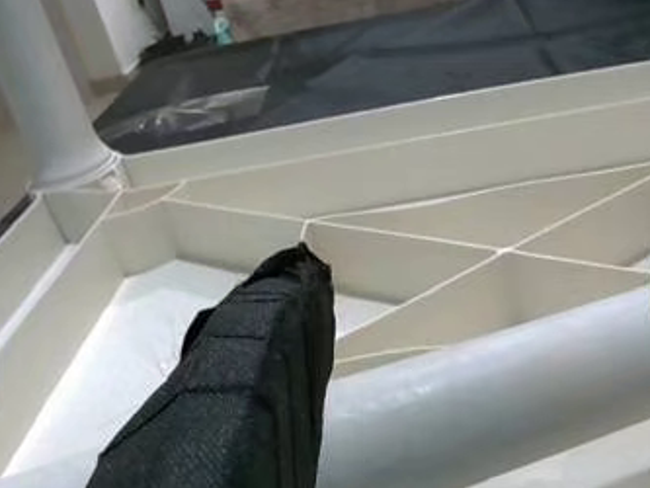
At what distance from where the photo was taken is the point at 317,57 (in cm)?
70.3

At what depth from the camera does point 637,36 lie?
569 mm

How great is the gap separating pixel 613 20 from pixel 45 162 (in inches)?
17.09

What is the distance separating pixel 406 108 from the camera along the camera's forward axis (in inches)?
17.14

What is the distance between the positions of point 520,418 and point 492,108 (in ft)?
0.93

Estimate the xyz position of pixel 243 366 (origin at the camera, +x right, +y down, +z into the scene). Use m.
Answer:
(-0.007, 0.011, 0.078)

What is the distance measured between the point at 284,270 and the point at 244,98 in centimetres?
55.2

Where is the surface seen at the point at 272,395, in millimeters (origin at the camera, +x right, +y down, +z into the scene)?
(-5, 14, 77)

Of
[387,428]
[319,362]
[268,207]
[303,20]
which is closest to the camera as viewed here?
[319,362]

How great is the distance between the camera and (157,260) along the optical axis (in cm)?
41.0

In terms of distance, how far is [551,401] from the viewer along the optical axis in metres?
0.17

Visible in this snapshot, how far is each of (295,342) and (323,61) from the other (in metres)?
0.62

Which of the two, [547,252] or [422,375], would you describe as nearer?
[422,375]

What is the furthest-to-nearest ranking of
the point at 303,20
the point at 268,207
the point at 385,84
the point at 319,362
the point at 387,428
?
the point at 303,20, the point at 385,84, the point at 268,207, the point at 387,428, the point at 319,362

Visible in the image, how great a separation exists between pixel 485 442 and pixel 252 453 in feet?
0.35

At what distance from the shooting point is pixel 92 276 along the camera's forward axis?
387 millimetres

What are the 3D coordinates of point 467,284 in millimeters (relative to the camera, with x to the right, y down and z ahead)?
(49, 14, 271)

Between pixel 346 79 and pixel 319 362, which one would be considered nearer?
pixel 319 362

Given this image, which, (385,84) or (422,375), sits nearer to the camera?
(422,375)

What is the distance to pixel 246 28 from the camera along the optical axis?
1.11m

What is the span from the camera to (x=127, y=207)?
0.42 metres

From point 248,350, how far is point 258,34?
1.07 meters

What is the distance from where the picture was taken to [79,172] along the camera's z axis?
45.5 cm
